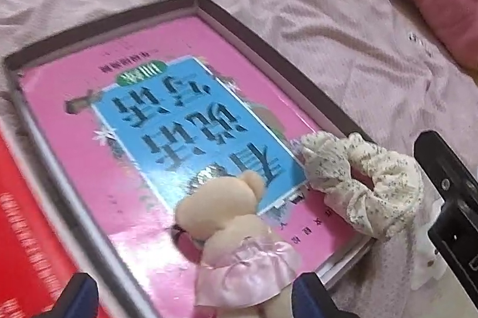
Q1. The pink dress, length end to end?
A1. 67 millimetres

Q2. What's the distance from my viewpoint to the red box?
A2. 145 millimetres

